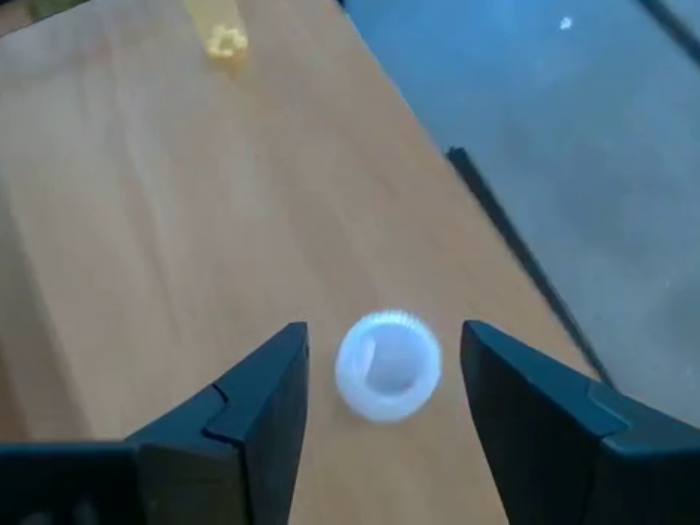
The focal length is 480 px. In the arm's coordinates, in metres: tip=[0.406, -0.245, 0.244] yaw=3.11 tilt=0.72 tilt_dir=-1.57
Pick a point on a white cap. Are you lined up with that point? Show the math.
White cap: at (388, 363)
Spot straight below the gripper: (385, 364)
Gap right in the image ~ 0.001 m
Gap up in the image ~ 0.000 m
Image right, in the arm's axes = (cos(yaw), sin(yaw)) = (cos(3.11), sin(3.11)) = (-1.000, 0.032)
Image up, in the arm's axes = (-sin(yaw), cos(yaw)) = (-0.032, -1.000)
Move = gap right * image right + gap up * image up = 0.001 * (-1.000, 0.032) + 0.000 * (-0.032, -1.000) = (-0.001, 0.000) m
Target = tip + move = (0.406, -0.245) + (-0.001, 0.000) = (0.405, -0.245) m
Length of the move = sqrt((-0.001)**2 + 0.000**2) = 0.001 m
Lined up (within 0.02 m)? 0.001 < 0.02, so yes
